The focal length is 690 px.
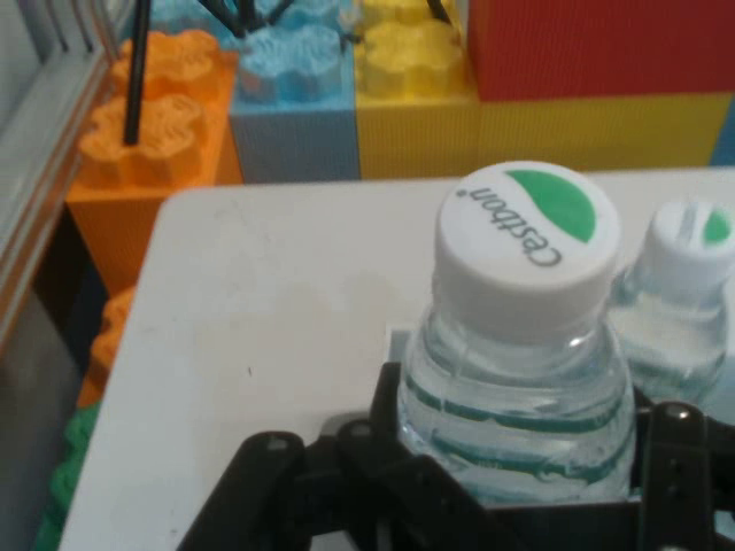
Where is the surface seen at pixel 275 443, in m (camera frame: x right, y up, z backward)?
(-0.018, -0.032, -0.132)

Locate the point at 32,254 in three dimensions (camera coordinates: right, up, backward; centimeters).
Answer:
(-33.2, 2.0, -69.4)

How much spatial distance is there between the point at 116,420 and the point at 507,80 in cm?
57.3

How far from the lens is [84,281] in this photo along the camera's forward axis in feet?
3.113

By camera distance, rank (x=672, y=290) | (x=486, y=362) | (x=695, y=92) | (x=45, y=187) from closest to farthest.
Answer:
(x=486, y=362)
(x=672, y=290)
(x=45, y=187)
(x=695, y=92)

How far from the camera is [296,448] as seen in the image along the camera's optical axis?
13.1cm

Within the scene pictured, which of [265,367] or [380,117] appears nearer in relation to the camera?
[265,367]

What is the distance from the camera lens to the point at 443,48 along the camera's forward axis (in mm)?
867

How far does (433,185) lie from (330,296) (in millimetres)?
155

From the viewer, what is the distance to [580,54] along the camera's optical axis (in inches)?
30.57

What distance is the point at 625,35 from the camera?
2.490ft

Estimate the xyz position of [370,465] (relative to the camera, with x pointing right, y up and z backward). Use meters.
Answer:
(0.000, -0.033, -0.121)

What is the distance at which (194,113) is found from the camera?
824 mm

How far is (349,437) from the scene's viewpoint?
131 millimetres

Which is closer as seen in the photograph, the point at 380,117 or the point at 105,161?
the point at 105,161

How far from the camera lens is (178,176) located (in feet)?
2.560

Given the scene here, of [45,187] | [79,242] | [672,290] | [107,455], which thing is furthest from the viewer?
[79,242]

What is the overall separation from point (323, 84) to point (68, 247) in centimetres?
39.1

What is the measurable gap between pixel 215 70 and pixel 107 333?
1.237ft

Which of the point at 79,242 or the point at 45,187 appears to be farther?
the point at 79,242

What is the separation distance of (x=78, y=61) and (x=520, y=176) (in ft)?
2.866

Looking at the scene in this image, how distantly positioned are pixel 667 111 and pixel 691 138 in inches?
2.09

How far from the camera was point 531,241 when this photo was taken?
12.8 centimetres
